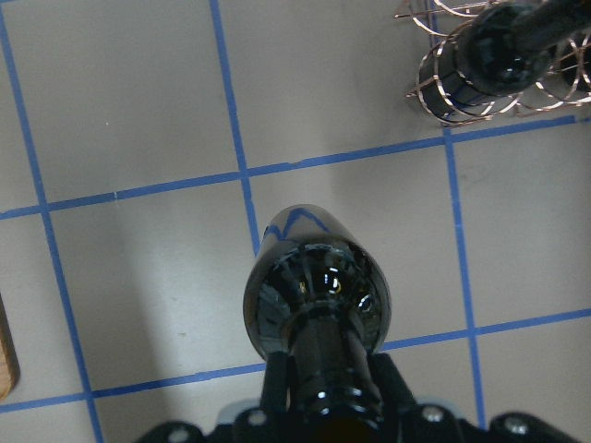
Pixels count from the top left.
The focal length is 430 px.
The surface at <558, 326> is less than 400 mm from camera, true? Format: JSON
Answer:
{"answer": false}
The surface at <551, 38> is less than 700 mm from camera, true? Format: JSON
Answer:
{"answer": true}
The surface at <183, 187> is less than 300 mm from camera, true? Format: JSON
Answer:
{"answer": false}
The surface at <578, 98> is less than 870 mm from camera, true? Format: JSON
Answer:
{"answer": true}
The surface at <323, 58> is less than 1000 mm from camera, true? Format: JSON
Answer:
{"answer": true}
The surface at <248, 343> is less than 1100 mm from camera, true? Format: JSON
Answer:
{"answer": true}
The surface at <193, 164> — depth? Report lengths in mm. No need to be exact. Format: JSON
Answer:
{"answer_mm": 500}
